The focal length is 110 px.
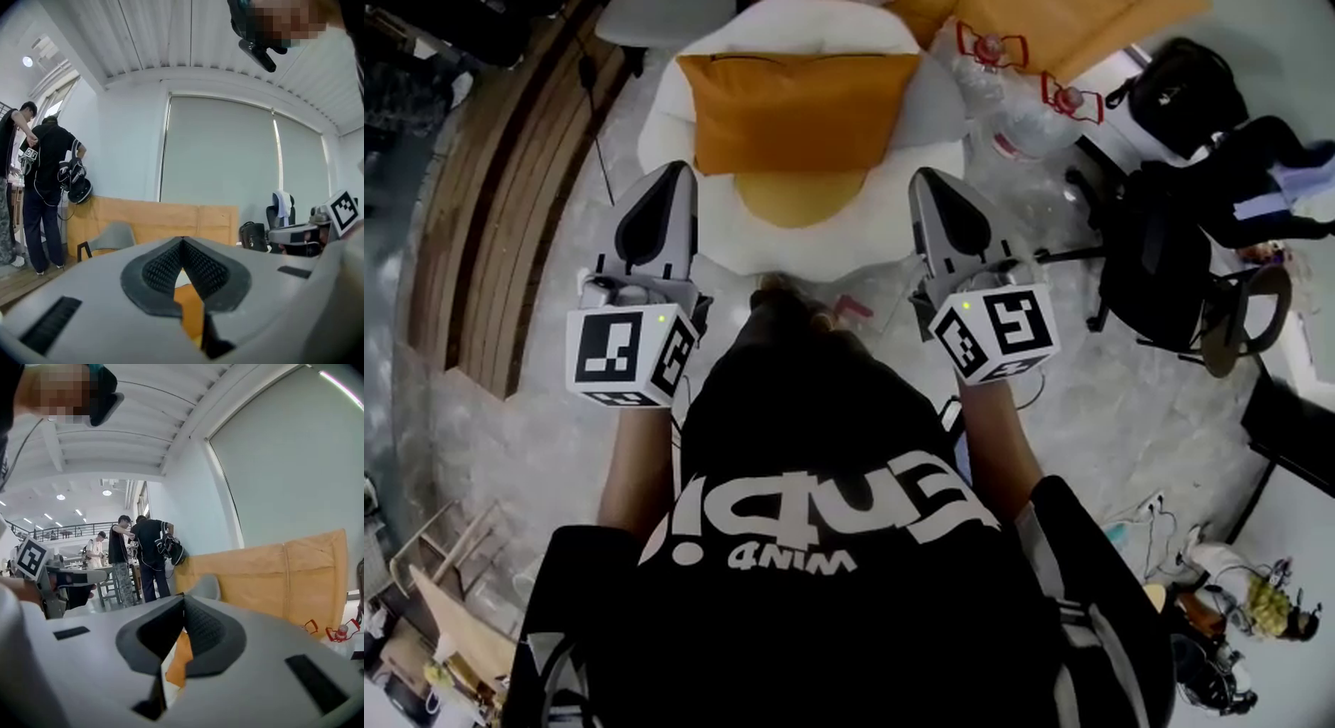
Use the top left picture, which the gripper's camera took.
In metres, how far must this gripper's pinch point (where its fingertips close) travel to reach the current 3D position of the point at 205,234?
0.97

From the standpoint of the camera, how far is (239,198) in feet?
4.08

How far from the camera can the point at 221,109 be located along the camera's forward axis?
137.2cm

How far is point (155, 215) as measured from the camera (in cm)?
97.5

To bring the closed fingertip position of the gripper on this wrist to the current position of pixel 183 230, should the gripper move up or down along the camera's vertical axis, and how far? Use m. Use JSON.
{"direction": "down", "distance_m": 0.398}

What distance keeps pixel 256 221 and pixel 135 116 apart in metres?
2.09

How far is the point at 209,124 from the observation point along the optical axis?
134.4 cm

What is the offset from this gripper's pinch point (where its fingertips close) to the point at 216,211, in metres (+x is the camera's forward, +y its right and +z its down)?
(0.870, 0.323, 0.223)

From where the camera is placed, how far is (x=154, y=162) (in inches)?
42.87

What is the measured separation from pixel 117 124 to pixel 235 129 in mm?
1601

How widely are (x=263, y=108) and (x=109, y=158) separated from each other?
2.46 metres

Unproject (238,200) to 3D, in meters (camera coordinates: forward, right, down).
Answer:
(1.243, 0.706, 0.227)

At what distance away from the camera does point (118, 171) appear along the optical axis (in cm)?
109.2

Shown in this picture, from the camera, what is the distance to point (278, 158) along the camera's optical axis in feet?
4.26

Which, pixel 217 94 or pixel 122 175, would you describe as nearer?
pixel 122 175

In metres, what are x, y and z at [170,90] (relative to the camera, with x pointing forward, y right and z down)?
(1.333, -0.164, -1.408)

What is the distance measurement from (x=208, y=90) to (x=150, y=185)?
5.282ft

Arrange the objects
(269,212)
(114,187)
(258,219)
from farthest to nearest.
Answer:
(258,219) > (114,187) > (269,212)

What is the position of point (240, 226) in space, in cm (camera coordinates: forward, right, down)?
(120.8, 74.3, 55.4)

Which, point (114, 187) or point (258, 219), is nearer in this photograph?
point (114, 187)

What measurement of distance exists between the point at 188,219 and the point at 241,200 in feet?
2.46

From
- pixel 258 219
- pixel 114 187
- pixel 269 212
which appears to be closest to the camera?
pixel 269 212

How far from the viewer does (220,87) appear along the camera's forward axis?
123.6 cm

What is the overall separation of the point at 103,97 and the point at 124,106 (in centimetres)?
59.8

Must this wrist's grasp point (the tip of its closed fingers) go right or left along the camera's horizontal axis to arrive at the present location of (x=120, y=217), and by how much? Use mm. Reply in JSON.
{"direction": "left", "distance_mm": 628}

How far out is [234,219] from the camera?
0.96 meters
